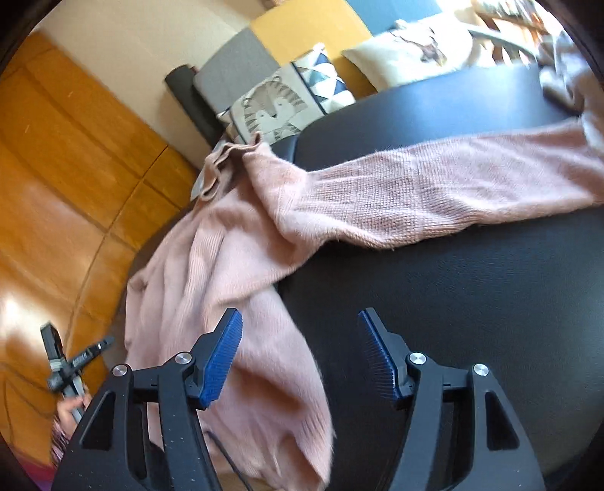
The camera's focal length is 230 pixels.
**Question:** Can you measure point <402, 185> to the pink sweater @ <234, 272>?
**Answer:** My estimate is 187 mm.

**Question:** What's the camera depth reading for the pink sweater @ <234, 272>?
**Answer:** I'd say 234 mm.

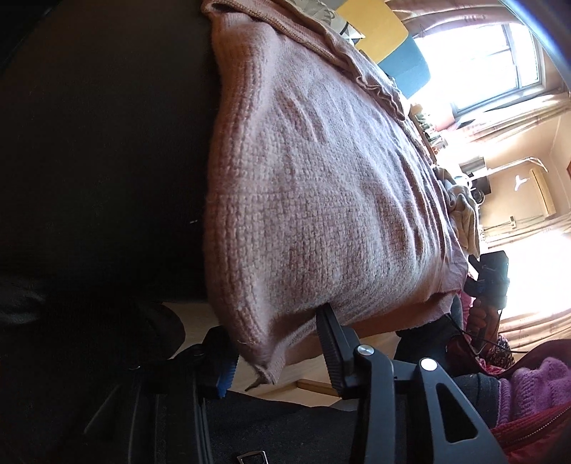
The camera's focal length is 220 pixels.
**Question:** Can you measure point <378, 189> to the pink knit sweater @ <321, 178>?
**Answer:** My estimate is 64 mm.

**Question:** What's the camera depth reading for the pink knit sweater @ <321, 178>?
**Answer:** I'd say 100 mm.

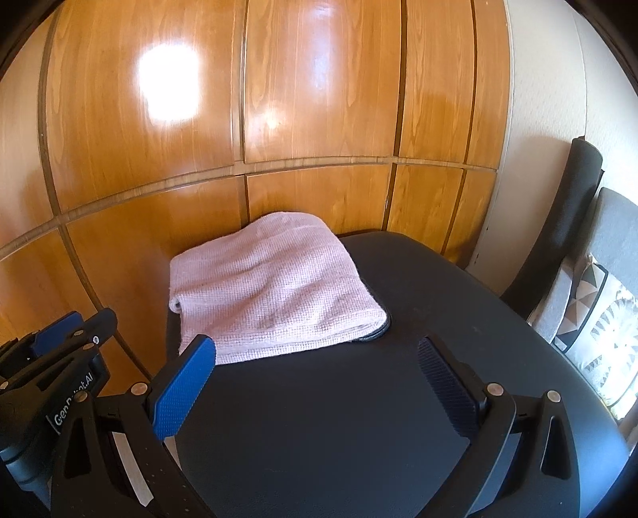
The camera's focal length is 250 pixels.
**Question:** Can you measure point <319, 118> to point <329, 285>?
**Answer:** My estimate is 287 mm.

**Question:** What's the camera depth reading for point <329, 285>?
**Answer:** I'd say 334 mm.

